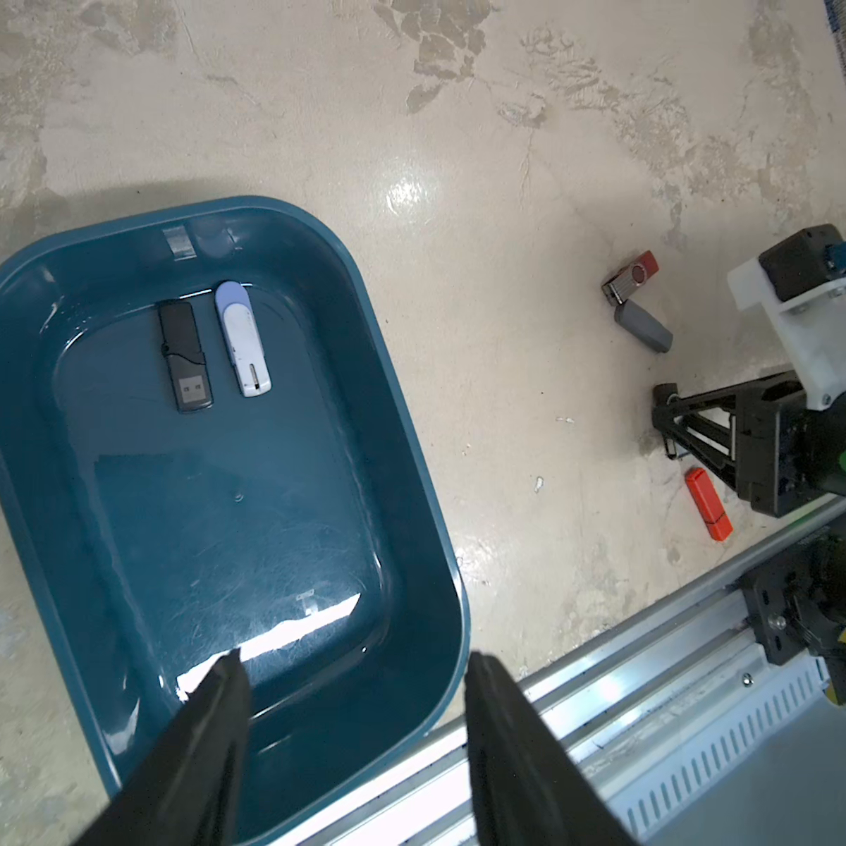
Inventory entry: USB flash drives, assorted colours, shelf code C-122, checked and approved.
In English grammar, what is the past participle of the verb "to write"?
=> Written
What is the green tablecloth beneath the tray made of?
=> There is no tablecloth; the surface is bare
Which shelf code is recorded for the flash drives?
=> C-122
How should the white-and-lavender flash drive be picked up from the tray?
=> Gently, by its long sides
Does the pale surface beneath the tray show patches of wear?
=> Yes, the surface has worn patches.
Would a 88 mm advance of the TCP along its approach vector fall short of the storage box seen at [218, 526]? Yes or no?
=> yes
